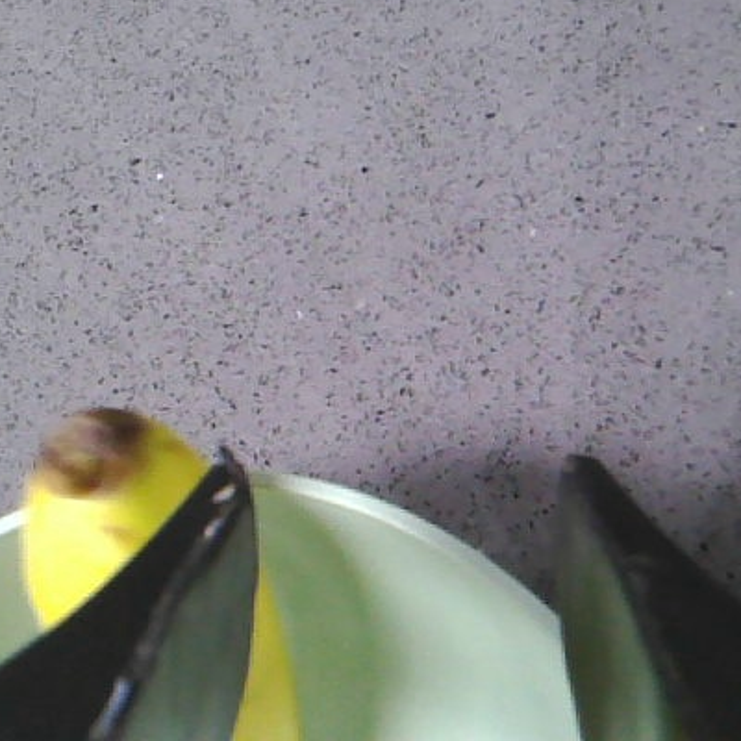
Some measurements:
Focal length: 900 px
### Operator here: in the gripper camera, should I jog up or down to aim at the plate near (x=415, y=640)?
Down.

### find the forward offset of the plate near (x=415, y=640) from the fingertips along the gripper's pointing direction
Approximately 5.4 centimetres.

